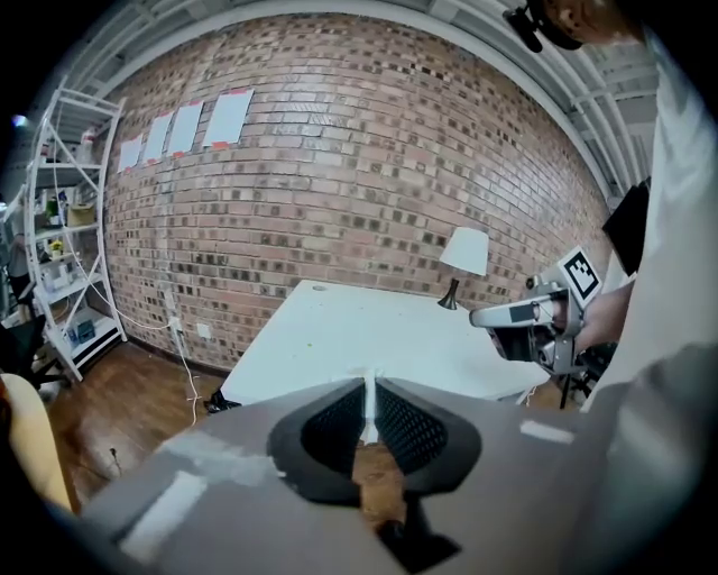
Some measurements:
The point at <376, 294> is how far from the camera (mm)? 738mm
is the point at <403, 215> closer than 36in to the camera yes
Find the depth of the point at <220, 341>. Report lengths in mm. 820mm
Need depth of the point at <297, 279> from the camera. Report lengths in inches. 29.8in
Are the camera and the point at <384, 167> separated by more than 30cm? yes
